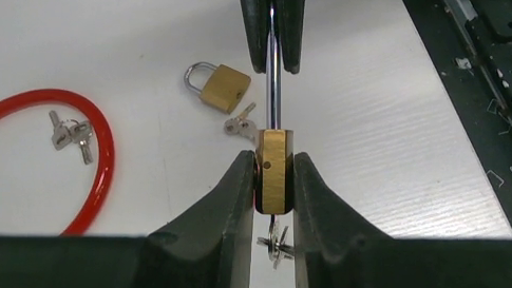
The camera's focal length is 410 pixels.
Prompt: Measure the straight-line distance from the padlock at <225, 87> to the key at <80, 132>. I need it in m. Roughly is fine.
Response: About 0.14 m.

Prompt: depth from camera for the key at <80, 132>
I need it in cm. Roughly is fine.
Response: About 36 cm.

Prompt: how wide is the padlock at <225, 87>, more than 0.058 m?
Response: No.

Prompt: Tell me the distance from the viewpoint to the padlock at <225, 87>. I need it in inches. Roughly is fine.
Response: About 14 in.

